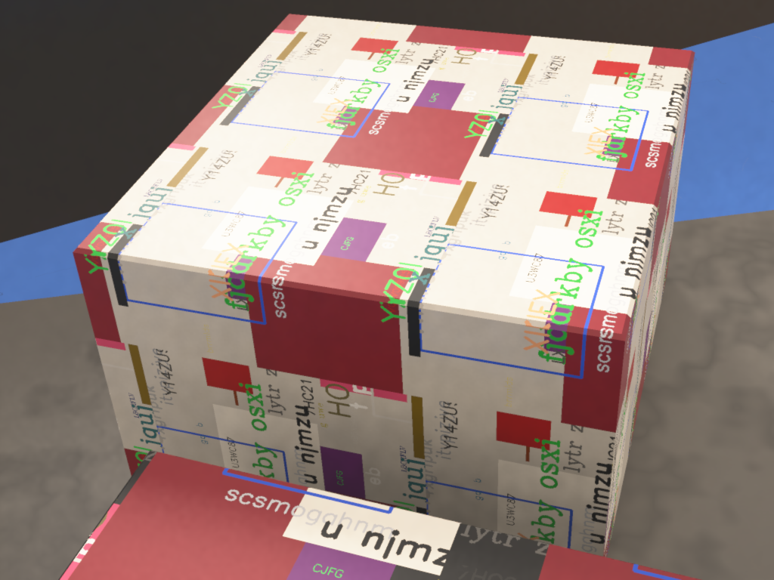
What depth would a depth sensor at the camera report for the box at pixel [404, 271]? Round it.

0.22 metres

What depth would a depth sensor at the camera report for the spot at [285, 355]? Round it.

0.23 metres

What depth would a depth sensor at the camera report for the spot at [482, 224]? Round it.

0.23 metres

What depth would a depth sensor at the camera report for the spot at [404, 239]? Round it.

0.23 metres

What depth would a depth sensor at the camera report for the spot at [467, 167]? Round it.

0.25 metres

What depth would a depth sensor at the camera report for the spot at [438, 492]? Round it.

0.24 metres

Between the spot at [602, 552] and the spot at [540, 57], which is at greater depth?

the spot at [540, 57]

